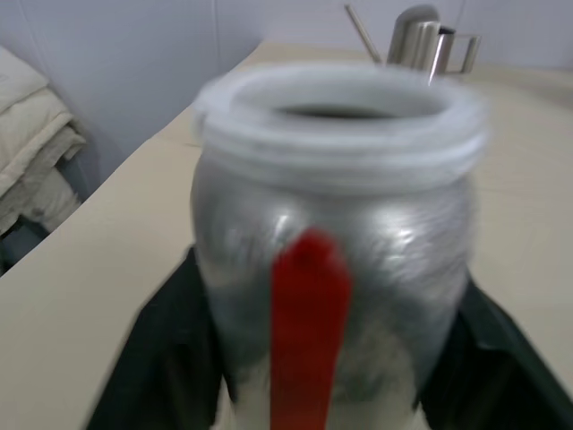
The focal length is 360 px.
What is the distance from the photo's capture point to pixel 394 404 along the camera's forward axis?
6.6cm

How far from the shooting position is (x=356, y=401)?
0.208 feet

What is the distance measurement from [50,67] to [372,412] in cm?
94.5

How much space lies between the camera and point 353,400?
2.49 inches

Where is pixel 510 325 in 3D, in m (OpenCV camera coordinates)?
(0.041, 0.020, 0.064)

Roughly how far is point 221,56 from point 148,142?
48.5 centimetres

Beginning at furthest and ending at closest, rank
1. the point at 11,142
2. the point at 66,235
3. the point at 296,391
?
the point at 11,142 → the point at 66,235 → the point at 296,391

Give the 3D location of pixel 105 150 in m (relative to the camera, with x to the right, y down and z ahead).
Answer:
(-0.446, -0.160, 0.859)

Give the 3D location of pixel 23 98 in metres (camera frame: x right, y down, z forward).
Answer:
(-0.537, -0.241, 0.710)

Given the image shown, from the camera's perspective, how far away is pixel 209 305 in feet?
0.211

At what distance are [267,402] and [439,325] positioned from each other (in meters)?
0.034

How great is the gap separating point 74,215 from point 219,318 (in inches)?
8.45

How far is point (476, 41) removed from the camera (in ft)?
1.531

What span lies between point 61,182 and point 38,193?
0.207ft

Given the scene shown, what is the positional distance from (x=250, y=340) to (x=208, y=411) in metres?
0.017

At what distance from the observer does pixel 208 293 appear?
0.065 metres

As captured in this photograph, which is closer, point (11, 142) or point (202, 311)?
point (202, 311)

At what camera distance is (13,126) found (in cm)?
66.6

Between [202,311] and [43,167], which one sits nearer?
[202,311]

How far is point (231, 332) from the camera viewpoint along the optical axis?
63 mm

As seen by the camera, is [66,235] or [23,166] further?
[23,166]

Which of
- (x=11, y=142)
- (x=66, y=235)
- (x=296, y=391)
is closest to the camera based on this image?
(x=296, y=391)

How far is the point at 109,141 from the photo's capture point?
844 mm
